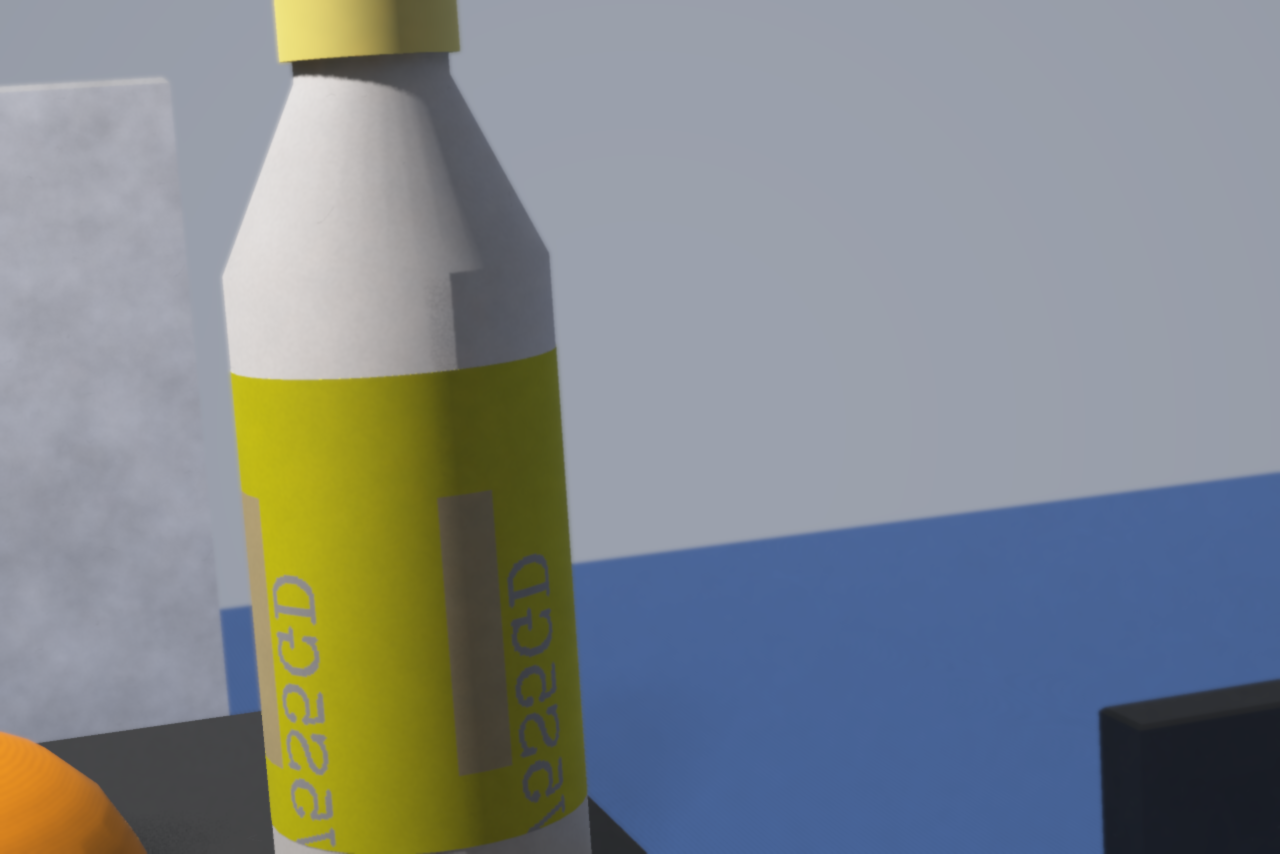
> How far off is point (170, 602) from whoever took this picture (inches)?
Approximately 58.0 inches.
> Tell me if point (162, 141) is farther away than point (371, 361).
yes
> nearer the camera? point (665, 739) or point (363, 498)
Going with point (363, 498).
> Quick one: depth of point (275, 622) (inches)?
14.3 inches or so.
